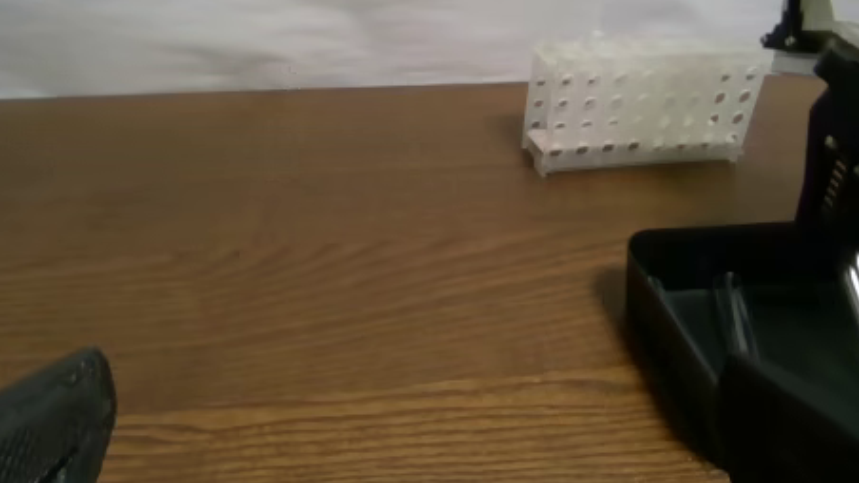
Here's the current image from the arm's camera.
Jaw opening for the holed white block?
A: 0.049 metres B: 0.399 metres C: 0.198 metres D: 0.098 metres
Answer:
D
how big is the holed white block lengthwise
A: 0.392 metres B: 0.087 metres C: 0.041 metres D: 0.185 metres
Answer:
D
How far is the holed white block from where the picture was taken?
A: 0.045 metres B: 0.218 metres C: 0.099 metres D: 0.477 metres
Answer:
D
